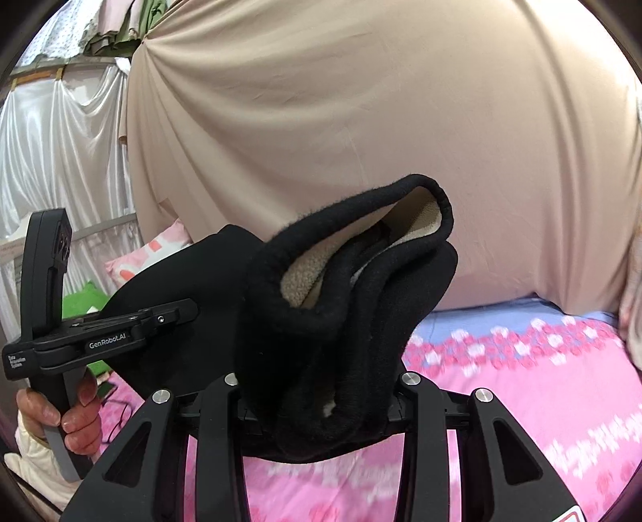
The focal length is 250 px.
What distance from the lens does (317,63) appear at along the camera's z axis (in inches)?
12.28

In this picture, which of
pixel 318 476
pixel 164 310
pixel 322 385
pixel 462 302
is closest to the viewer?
pixel 322 385

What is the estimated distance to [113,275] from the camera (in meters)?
0.621

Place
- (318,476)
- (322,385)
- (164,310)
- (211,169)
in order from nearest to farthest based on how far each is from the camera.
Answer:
1. (322,385)
2. (164,310)
3. (318,476)
4. (211,169)

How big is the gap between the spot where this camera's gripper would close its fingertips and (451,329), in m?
0.440

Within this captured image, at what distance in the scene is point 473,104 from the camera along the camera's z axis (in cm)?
26.2

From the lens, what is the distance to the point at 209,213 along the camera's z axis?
0.642 metres

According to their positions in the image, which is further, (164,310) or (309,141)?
(309,141)

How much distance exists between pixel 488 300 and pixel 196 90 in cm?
84.5

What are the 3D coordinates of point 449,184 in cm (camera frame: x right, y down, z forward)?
(20.3, -13.6, 34.2)

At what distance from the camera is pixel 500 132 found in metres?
0.266

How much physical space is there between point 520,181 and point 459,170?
0.377 feet

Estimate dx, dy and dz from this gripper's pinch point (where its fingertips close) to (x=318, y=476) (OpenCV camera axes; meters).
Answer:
(-0.006, 0.228, 0.104)

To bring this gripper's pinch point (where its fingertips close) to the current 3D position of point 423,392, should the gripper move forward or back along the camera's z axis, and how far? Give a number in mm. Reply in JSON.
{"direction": "back", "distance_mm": 57}

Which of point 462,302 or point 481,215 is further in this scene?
point 462,302

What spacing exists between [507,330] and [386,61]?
53.9 centimetres

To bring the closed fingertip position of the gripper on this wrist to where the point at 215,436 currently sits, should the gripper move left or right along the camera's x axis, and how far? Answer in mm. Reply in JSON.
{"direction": "left", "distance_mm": 30}

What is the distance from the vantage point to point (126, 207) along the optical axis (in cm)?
69.4

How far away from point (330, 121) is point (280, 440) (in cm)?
42.4

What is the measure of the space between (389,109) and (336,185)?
0.536 feet

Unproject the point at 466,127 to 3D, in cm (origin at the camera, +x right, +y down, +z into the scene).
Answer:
(22.1, -21.7, 28.6)

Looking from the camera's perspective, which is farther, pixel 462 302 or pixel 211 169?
pixel 211 169

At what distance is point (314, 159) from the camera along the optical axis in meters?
0.408

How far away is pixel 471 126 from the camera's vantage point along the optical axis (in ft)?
0.925

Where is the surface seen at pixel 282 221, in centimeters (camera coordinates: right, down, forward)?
(-8.2, -9.9, 50.1)

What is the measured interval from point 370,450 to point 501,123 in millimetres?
515

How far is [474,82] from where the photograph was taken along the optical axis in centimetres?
24.1
